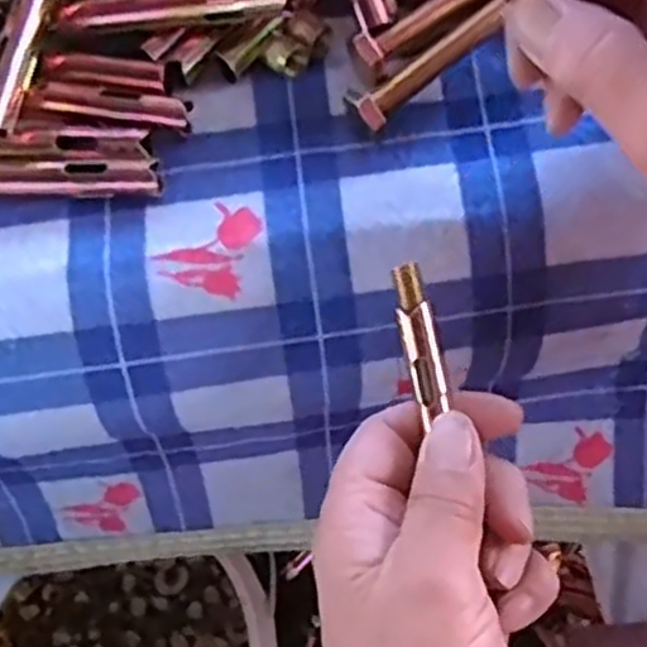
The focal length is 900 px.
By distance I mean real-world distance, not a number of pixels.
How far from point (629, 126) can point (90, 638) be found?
52.6cm

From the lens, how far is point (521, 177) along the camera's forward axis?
299 mm

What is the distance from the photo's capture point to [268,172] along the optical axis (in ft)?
1.019

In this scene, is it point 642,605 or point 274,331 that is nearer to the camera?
point 274,331

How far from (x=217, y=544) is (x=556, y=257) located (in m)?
0.189

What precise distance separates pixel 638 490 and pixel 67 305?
0.748ft

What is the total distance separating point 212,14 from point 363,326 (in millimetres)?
111

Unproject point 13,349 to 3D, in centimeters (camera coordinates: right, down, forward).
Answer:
(-9.8, 0.9, 29.5)

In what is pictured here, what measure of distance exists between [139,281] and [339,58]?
102 mm

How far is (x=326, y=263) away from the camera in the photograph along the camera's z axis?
0.978 feet

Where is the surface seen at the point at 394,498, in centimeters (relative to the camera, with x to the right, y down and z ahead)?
(2.1, 5.2, 26.2)

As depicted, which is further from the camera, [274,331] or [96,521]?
[96,521]

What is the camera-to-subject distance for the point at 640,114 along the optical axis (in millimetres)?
231

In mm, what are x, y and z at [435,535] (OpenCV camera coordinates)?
(30, 57, 239)

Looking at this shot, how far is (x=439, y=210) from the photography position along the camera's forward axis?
0.296 metres

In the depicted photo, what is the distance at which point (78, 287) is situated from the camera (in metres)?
0.297

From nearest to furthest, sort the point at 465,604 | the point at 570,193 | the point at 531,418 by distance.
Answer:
1. the point at 465,604
2. the point at 570,193
3. the point at 531,418

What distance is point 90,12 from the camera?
0.329 meters

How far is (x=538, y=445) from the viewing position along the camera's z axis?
0.362m

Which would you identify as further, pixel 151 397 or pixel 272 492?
pixel 272 492

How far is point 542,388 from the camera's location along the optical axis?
13.80 inches

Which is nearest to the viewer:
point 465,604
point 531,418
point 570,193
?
point 465,604

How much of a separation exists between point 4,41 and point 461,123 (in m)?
0.149
